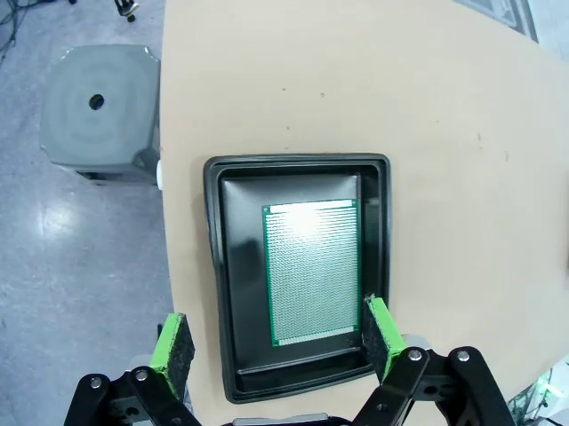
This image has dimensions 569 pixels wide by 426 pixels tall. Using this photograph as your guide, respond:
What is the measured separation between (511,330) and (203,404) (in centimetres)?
41.0

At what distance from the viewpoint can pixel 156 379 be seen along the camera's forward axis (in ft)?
0.30

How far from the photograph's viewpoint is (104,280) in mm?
983

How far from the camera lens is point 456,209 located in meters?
0.30

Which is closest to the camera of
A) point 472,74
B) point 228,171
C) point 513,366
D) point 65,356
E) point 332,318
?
point 228,171

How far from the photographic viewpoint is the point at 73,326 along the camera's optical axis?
3.155 ft

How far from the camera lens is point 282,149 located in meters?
0.24

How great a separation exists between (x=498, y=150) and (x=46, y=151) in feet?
2.52

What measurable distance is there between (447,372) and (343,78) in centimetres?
23.6

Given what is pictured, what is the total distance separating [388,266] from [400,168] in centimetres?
9.1

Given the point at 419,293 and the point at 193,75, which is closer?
the point at 193,75

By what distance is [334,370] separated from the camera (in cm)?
25.3

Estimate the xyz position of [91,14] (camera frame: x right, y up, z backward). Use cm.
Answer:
(-71.2, 75.4, -87.4)

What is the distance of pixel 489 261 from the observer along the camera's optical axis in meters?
0.32

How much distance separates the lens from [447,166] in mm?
290

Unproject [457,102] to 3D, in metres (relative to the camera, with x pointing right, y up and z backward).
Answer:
(0.183, 0.120, -0.288)

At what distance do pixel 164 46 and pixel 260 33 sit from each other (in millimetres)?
77

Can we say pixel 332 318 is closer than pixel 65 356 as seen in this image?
Yes

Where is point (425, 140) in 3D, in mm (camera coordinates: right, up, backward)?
(136, 72, -280)

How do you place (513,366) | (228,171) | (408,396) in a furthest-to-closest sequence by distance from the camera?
1. (513,366)
2. (228,171)
3. (408,396)

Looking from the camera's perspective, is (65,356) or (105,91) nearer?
(105,91)

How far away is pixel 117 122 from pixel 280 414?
59.0cm

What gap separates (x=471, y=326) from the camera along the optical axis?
0.33 metres
